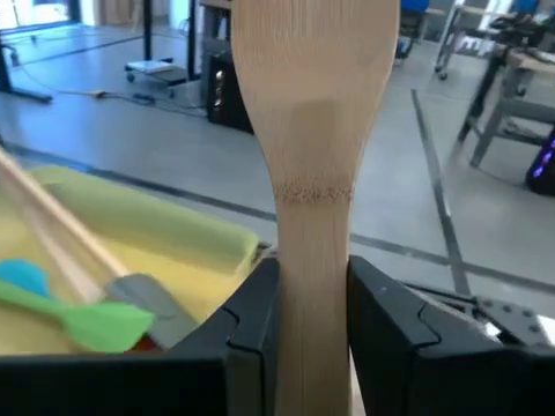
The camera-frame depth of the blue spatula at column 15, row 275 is 0.34 m.
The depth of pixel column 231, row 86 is 2.68 m.
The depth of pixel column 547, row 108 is 2.56 m.
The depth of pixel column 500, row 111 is 2.65 m.
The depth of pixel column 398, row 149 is 2.92 m.
